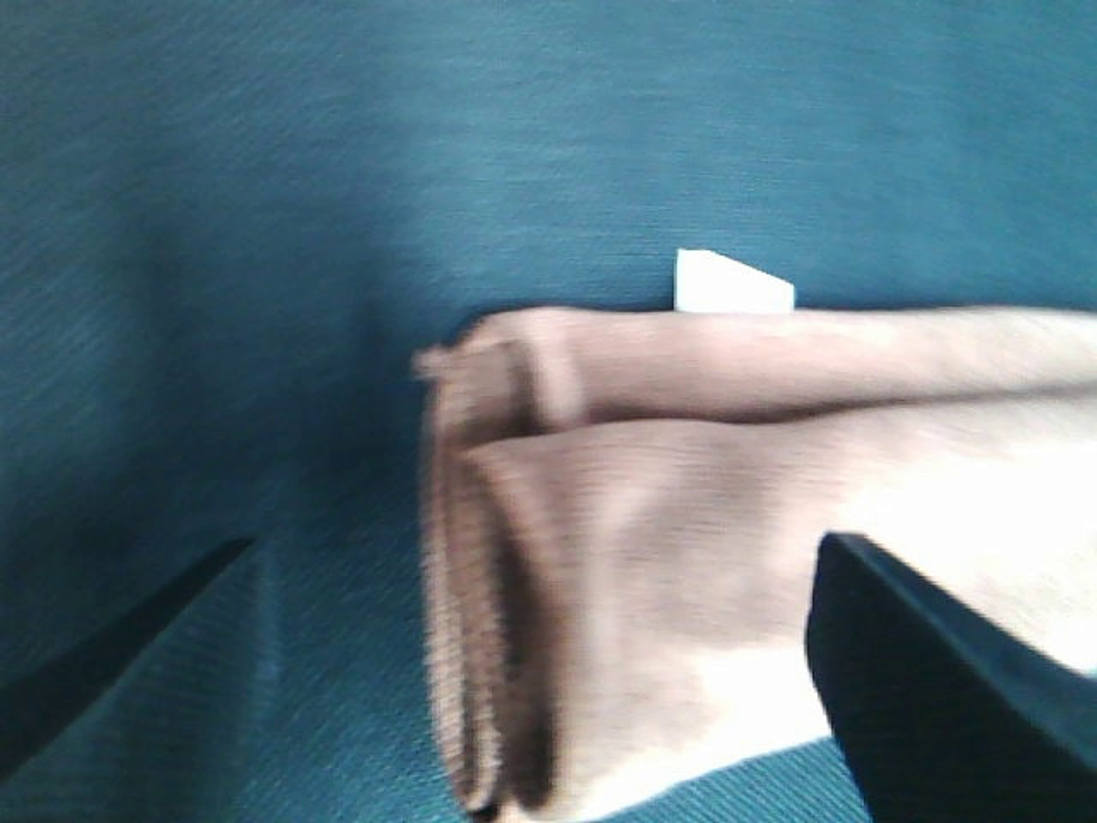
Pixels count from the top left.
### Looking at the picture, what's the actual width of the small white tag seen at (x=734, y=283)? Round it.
The small white tag seen at (x=734, y=283): about 1 cm.

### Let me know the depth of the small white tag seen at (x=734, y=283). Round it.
I'd estimate 19 cm.

